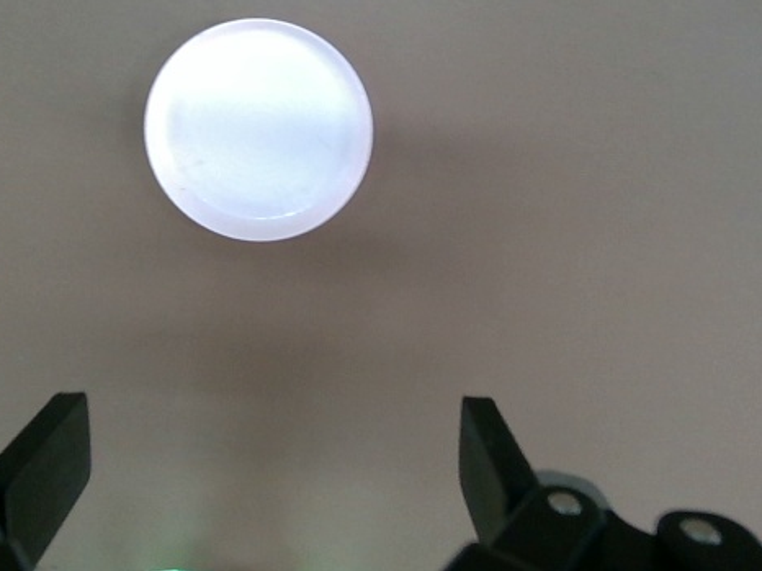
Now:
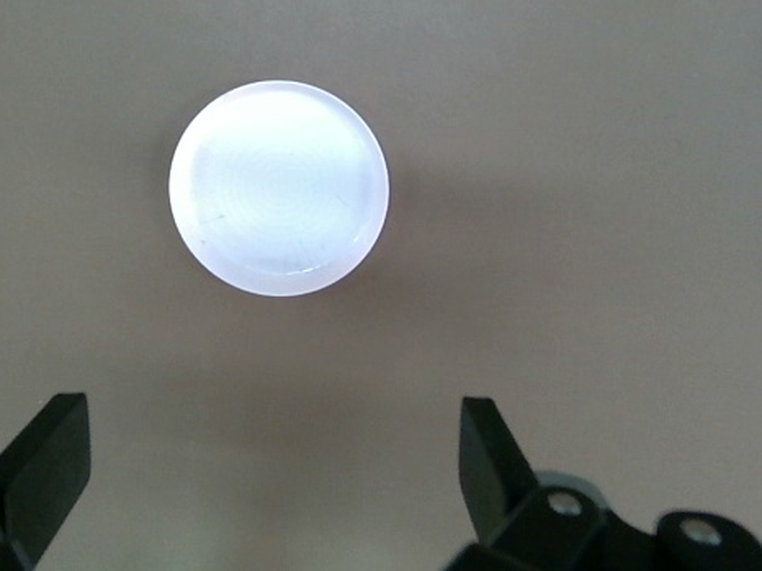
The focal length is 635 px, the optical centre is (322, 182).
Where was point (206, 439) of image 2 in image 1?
[193, 387]
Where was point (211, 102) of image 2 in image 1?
[186, 42]
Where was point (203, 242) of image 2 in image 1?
[182, 189]
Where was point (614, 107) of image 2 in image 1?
[594, 40]
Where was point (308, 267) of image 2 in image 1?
[291, 211]
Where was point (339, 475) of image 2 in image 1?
[327, 416]
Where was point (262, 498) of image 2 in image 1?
[251, 442]
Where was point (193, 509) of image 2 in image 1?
[183, 457]
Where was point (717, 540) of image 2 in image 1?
on the gripper
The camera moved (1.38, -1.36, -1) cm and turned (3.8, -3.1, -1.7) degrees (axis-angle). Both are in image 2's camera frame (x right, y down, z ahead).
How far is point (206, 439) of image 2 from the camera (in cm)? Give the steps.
Match in image 1: (193, 387)
Lens distortion: small
Corrected for the turn = (193, 387) rotated by (-3.8, 3.1, 1.7) degrees = (219, 429)
Parallax in x = 219 - 206 = 13 px
Pixels from centre = 219 - 322 = -103 px
Depth = (focal length × move right - pixels from centre × move ahead) / parallax = (635 × 1.38 - (-103) × (-1)) / 13 = (876.3 - 103) / 13 = 773.3 / 13 = 59.5 cm
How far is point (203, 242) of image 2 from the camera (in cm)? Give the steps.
Match in image 1: (182, 189)
Lens distortion: small
Corrected for the turn = (182, 189) rotated by (-3.8, 3.1, 1.7) degrees = (217, 227)
Parallax in y = 227 - 242 = -15 px
Pixels from centre = 227 - 182 = 45 px
Depth = (focal length × move down - pixels from centre × move ahead) / parallax = (635 × (-1.36) - 45 × (-1)) / (-15) = (-863.6 - (-45)) / (-15) = -818.6 / (-15) = 54.6 cm
